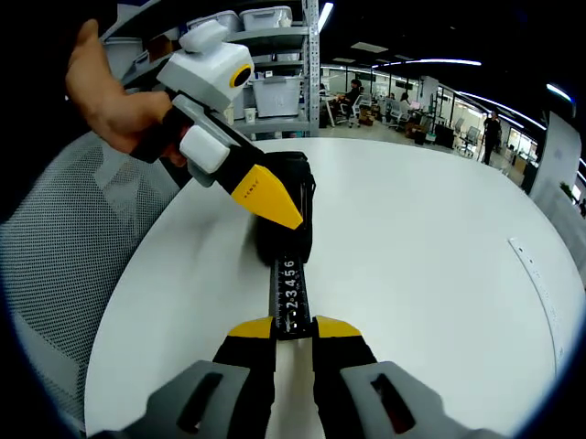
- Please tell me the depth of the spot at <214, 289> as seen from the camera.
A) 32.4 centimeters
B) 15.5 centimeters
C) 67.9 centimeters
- B)
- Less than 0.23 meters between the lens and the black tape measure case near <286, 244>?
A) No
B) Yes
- B)
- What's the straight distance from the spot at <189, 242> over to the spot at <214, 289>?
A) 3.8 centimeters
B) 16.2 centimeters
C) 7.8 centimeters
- C)
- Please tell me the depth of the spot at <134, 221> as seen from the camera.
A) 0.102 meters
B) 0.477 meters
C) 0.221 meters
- C)
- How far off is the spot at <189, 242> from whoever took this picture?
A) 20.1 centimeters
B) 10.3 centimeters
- A)
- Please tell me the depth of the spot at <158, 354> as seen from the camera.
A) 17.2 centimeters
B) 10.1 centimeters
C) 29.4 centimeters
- B)
